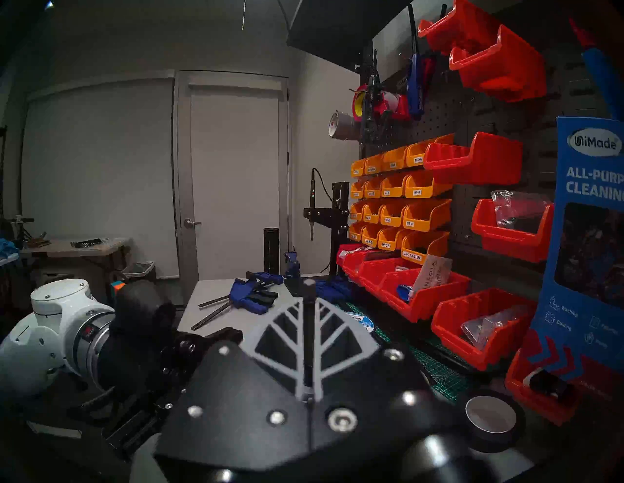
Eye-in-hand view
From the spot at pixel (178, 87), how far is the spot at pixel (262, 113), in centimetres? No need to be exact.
I'd say 82 centimetres.

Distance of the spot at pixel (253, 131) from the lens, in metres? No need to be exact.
Maybe 2.27 metres.

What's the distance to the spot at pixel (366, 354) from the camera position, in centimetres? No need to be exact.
About 7 centimetres from the camera.

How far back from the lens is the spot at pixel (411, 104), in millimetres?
I'd say 484 millimetres.

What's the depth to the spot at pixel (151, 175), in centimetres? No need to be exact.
It's about 208 centimetres away.

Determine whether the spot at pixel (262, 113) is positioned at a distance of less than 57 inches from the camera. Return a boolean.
False

